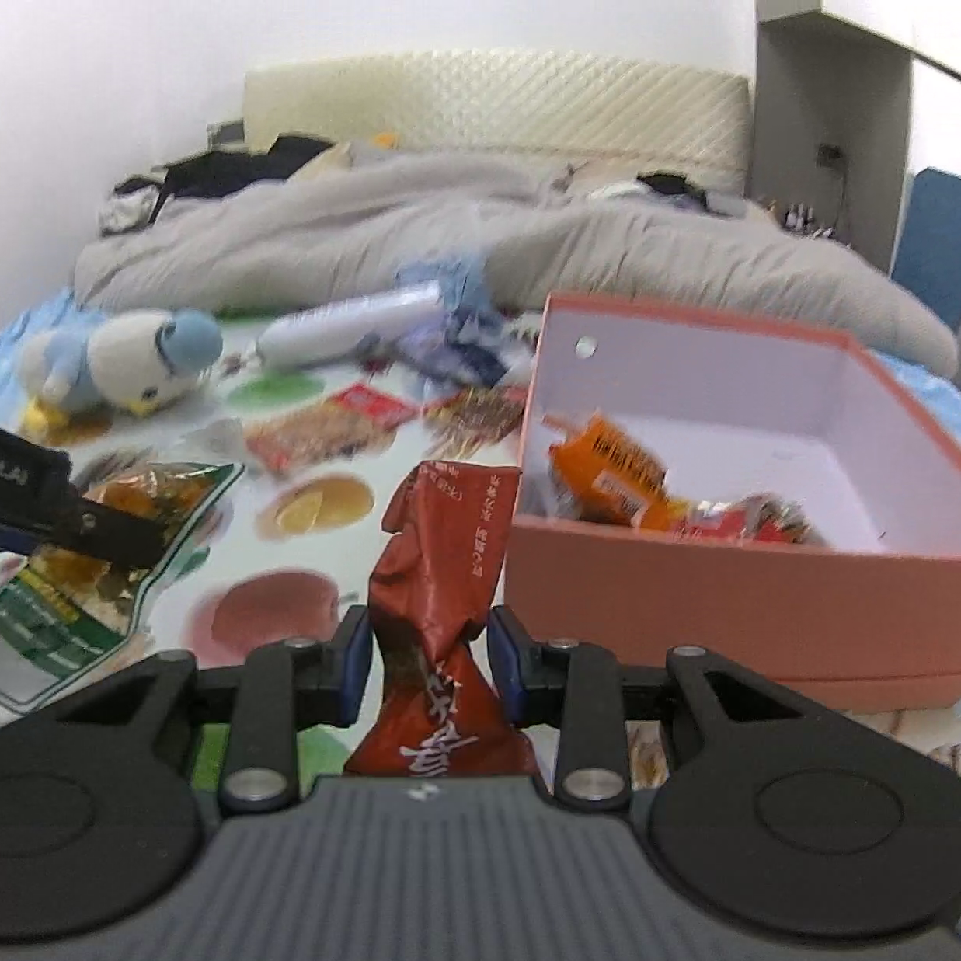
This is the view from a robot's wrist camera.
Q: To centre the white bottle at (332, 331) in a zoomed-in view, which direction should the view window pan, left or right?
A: Left.
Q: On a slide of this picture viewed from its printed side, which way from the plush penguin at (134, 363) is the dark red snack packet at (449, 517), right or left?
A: Right.
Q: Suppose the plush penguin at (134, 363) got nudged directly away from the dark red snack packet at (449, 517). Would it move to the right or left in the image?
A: Left.
